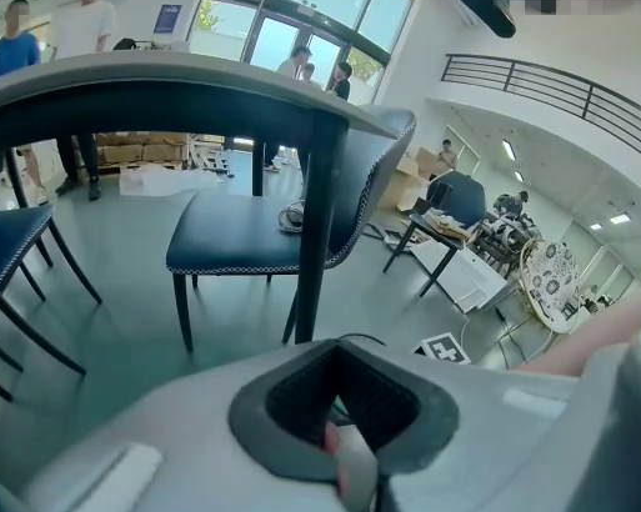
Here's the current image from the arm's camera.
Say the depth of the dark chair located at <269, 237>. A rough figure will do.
455 mm
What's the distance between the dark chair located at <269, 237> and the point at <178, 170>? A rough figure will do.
1850 mm
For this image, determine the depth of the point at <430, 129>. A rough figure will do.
3479 mm
